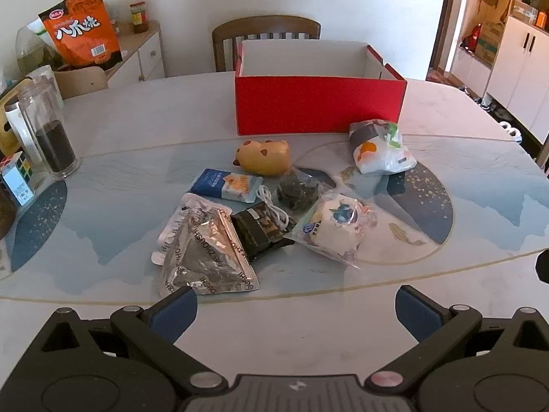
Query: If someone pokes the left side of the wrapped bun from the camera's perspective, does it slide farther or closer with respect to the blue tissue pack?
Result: farther
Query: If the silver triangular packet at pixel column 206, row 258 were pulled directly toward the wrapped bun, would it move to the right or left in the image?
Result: right
